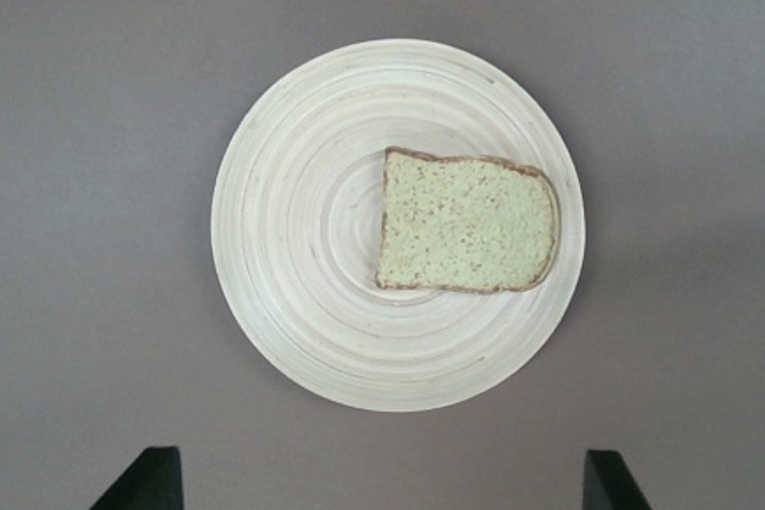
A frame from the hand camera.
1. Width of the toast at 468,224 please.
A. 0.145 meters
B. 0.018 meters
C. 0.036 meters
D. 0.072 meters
A
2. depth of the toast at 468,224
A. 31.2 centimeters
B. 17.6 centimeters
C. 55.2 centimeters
C
